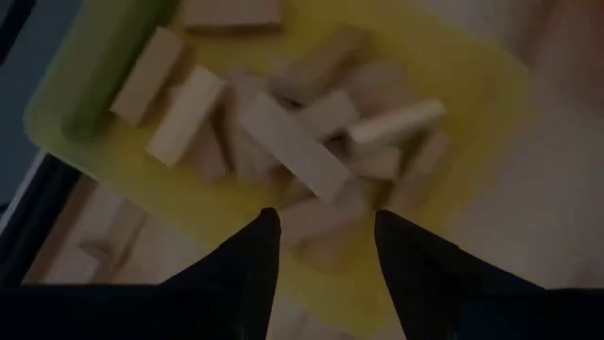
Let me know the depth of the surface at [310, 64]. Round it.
20 centimetres
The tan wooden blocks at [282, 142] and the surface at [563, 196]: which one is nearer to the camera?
The tan wooden blocks at [282, 142]
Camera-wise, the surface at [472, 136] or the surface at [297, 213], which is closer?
The surface at [297, 213]
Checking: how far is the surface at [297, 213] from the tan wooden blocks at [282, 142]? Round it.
5 centimetres
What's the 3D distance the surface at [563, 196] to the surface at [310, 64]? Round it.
22 centimetres
